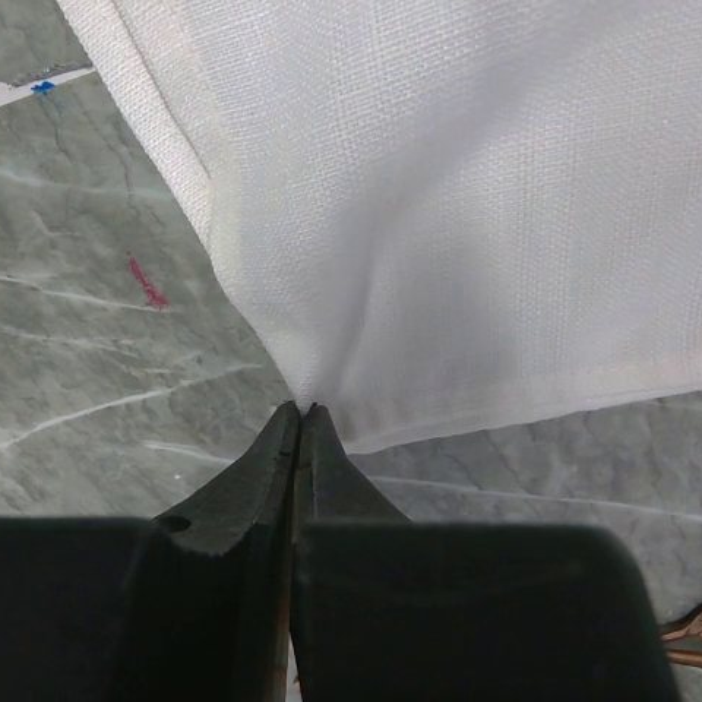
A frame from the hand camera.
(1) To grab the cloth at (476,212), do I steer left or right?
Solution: right
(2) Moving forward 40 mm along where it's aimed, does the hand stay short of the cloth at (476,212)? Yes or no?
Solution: no
